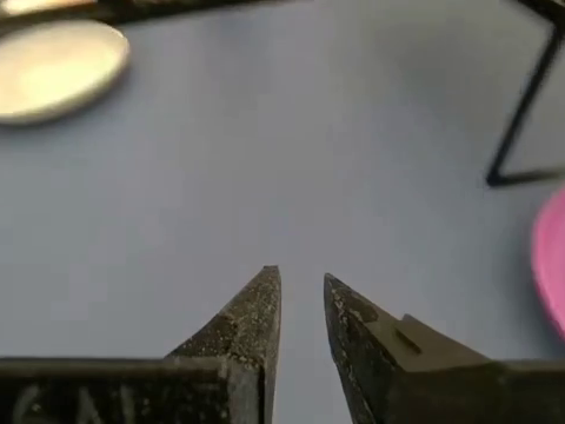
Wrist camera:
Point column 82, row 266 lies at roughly 263 millimetres from the camera.
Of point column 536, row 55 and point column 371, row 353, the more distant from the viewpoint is point column 536, row 55.
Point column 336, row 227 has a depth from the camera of 279 millimetres.
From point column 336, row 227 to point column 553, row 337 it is 141 millimetres.
